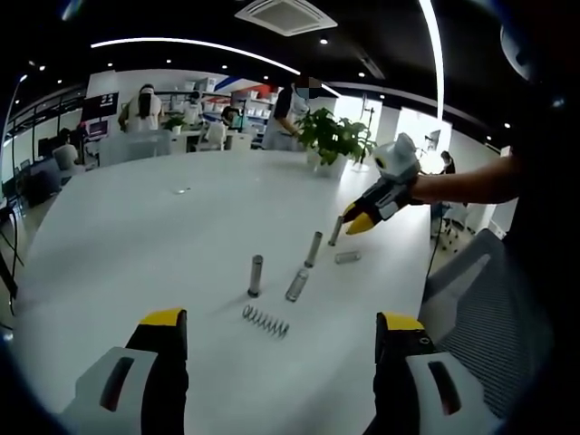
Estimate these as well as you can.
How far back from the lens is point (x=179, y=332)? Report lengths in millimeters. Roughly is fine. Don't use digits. seventy-six millimetres
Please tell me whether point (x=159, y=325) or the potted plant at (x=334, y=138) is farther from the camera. the potted plant at (x=334, y=138)
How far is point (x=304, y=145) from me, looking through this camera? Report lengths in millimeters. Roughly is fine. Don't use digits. eight hundred eighty-nine millimetres
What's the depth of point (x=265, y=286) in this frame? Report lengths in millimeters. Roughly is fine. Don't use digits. two hundred forty millimetres
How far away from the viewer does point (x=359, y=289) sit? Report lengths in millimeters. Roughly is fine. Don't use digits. two hundred sixty millimetres
